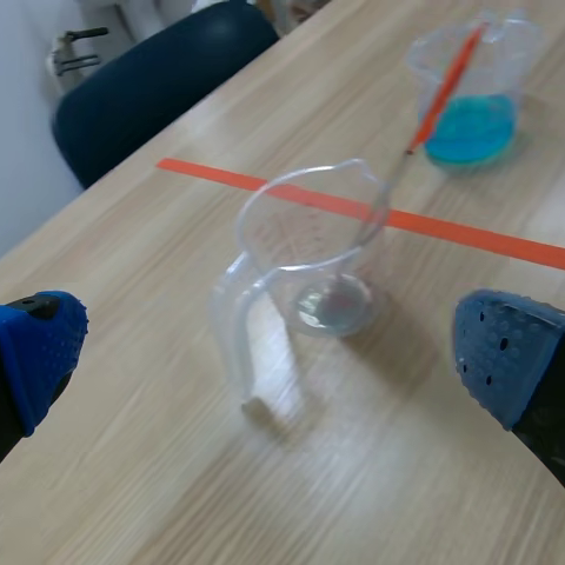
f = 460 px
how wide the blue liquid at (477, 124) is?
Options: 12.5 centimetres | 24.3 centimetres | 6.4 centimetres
6.4 centimetres

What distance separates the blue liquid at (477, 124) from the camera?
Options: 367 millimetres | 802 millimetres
367 millimetres

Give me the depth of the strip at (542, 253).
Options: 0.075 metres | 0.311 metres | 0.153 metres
0.311 metres

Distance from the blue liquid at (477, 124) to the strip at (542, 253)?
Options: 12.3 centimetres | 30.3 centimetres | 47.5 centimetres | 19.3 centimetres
12.3 centimetres

